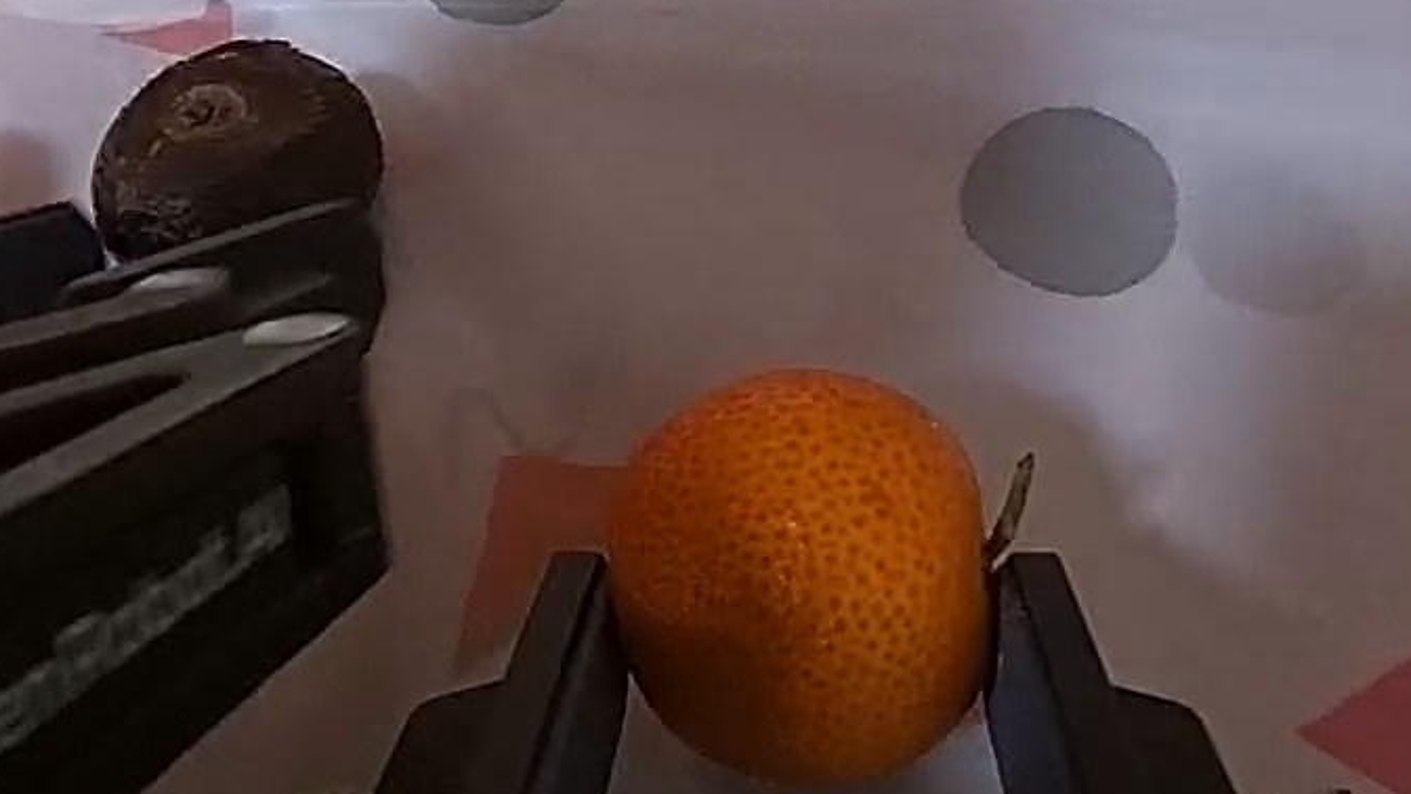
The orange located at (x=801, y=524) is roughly 0.03 metres across.
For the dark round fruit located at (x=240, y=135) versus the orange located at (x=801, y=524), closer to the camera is the orange.
